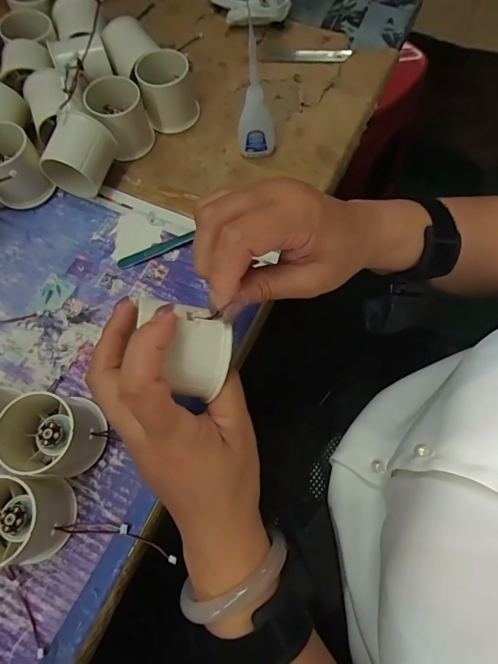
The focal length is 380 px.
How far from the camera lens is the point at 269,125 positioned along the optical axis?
356mm

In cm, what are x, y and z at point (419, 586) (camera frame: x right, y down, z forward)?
(8.2, 12.2, 18.4)

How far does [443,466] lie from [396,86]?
862mm

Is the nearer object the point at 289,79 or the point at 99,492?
the point at 99,492

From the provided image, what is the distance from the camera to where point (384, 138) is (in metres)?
1.342

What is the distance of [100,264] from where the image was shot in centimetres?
34.3

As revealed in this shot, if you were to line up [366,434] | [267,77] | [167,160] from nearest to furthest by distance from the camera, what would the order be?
[366,434]
[167,160]
[267,77]

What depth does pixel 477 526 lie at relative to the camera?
18.5 cm

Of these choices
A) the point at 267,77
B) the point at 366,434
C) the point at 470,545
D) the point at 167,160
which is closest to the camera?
the point at 470,545

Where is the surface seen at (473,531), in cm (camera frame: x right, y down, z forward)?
(10.8, 9.6, 18.4)

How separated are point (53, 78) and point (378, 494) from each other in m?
0.456

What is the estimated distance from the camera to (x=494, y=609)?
16.0 centimetres

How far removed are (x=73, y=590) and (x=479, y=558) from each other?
0.246 metres

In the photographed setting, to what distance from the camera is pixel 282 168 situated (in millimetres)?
378

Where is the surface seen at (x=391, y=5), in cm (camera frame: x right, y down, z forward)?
(17.1, -39.4, 46.3)

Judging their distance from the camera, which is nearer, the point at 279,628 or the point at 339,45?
the point at 279,628

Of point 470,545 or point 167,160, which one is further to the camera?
point 167,160

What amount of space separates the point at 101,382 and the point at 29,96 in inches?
12.99

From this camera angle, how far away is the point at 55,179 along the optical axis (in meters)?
0.353

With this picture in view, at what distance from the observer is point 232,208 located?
196 millimetres

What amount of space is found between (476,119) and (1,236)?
1443 millimetres

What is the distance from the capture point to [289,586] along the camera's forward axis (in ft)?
0.750

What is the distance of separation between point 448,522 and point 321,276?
0.470 ft
